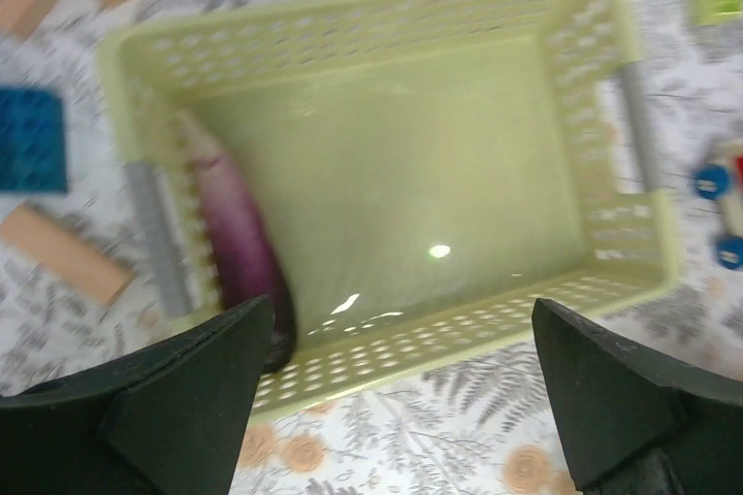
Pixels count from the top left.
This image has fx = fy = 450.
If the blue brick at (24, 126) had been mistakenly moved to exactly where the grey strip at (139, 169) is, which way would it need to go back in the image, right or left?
left
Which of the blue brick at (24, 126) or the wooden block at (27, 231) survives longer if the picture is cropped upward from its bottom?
the blue brick
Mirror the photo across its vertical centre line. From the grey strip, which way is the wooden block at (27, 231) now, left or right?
right
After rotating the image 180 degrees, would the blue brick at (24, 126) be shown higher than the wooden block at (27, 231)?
no
